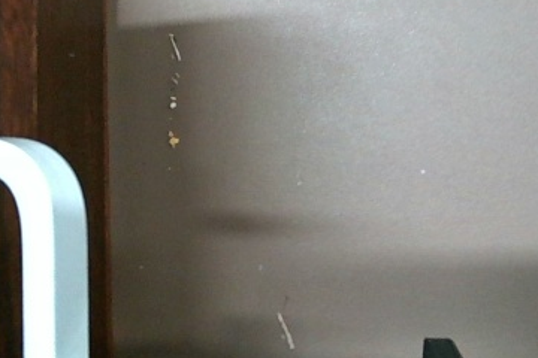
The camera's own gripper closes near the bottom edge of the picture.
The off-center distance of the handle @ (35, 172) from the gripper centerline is 4 centimeters to the left.
